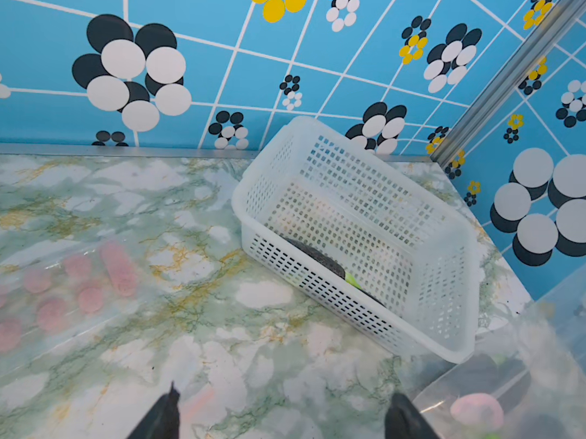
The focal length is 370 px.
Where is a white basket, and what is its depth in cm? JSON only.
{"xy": [319, 194], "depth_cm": 66.8}
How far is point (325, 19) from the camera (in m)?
0.56
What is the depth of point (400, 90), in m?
0.74
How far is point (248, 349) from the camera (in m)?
0.46
